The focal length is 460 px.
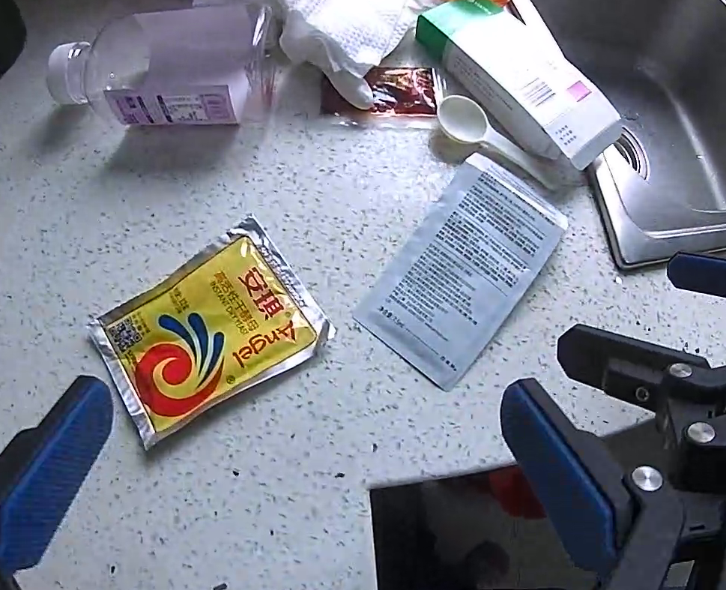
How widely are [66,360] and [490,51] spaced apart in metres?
0.291

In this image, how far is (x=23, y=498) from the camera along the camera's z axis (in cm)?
6.0

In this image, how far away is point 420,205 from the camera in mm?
233

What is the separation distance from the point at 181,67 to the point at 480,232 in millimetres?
171

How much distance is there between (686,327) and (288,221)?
0.242 metres

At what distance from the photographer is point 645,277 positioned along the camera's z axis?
233 millimetres

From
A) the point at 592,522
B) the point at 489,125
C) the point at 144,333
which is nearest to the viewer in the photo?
the point at 592,522

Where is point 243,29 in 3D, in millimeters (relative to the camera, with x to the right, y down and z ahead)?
(-58, -135, 200)

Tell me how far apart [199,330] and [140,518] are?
96 mm

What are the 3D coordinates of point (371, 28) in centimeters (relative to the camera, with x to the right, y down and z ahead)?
(0.9, -15.4, 23.5)

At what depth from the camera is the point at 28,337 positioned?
7.60 inches

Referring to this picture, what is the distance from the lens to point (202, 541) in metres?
0.178

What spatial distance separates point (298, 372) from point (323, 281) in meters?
0.045

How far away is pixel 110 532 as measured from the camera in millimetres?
172

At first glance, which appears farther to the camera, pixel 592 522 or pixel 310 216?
pixel 310 216

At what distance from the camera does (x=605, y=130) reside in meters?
0.227

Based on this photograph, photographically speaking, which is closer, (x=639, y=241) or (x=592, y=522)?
(x=592, y=522)

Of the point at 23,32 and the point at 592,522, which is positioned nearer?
the point at 592,522

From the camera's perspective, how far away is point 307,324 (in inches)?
8.18

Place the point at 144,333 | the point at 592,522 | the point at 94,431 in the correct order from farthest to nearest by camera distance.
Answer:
the point at 144,333 > the point at 94,431 > the point at 592,522

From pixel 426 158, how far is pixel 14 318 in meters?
0.244

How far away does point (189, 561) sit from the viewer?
0.571 ft

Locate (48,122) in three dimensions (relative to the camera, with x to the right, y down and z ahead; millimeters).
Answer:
(-202, -108, 230)
